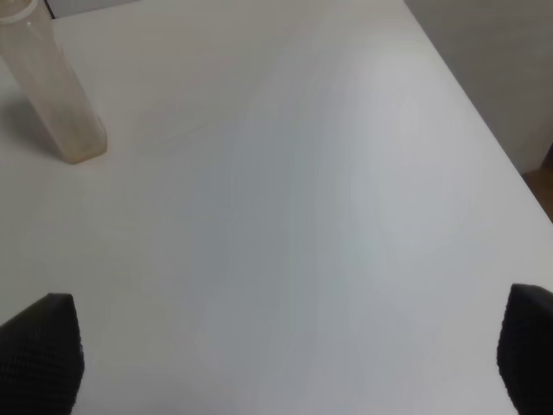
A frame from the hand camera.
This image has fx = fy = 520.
Tell me the gap between the fingertips and the bottle. Answer in a sentence.
=> The bottle lies roughly 38.5 centimetres from the fingertips.
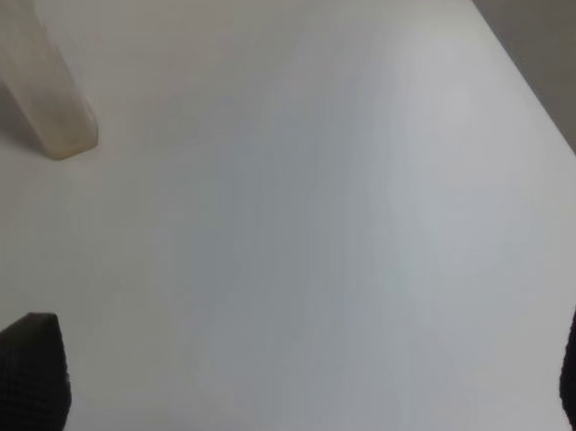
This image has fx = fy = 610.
Tell me the gap between the fingertips and the bottle. Answer in a sentence.
=> The bottle lies roughly 38.6 centimetres from the fingertips.
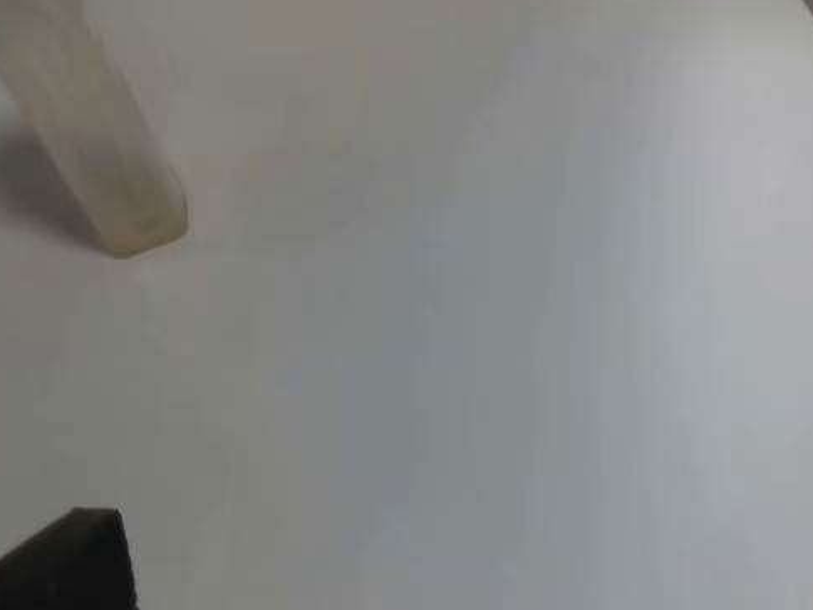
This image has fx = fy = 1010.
Tell me the gap between the fingertips and the bottle. Answer in a sentence.
=> The bottle lies roughly 38.5 centimetres from the fingertips.
